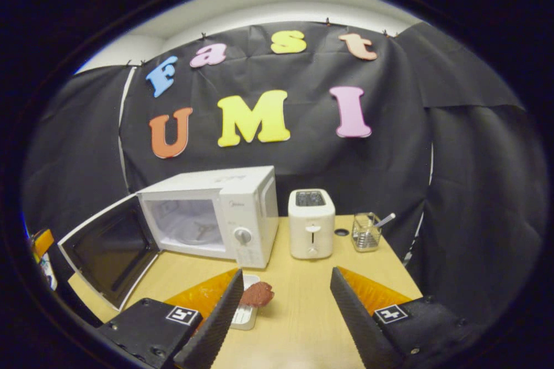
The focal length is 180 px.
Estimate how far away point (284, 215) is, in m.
0.878
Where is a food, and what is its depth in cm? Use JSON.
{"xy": [262, 292], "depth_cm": 25.8}
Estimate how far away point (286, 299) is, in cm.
33.4
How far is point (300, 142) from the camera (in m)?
0.763
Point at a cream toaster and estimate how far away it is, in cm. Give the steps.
Location: (311, 207)
Endpoints: (289, 223), (334, 223)
Size in pixels = 334 - 289 = 45 px
Actual size ~ 11.7 cm
Depth = focal length * actual size / size in pixels = 180 * 11.7 / 45 = 46.8 cm
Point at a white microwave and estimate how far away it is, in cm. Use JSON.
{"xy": [203, 213], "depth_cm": 59.6}
